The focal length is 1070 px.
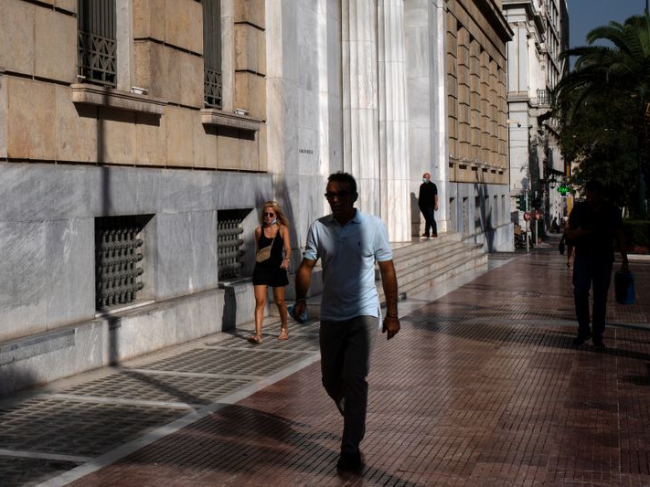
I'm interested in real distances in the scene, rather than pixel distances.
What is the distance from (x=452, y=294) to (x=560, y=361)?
8897mm

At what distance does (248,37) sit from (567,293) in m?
8.21

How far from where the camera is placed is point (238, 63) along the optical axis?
1620 cm

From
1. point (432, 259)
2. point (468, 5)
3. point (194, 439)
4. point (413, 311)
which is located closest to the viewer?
point (194, 439)

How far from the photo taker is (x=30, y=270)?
10088 millimetres

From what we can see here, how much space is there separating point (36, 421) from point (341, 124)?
15762 mm

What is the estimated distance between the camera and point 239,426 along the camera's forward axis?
27.1 ft

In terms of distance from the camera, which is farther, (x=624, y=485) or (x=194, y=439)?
(x=194, y=439)

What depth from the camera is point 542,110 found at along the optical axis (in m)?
74.5

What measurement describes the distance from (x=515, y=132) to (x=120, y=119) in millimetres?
58082

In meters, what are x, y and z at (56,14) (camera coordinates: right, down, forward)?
(-2.69, -2.30, 10.76)

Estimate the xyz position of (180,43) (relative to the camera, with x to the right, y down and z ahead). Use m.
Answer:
(-1.86, -2.58, 13.82)

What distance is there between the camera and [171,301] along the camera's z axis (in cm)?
1303

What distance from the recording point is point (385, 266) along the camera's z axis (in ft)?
23.9

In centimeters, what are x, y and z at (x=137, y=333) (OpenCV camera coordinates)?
(-207, 99, 1190)

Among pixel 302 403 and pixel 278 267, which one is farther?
pixel 278 267

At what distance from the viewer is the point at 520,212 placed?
216ft

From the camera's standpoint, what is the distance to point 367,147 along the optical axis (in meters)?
23.4

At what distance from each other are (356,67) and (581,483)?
676 inches

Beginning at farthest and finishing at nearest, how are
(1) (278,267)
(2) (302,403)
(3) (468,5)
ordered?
(3) (468,5), (1) (278,267), (2) (302,403)

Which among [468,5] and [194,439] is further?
[468,5]

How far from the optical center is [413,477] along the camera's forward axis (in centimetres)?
668

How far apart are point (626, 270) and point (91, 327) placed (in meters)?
5.94
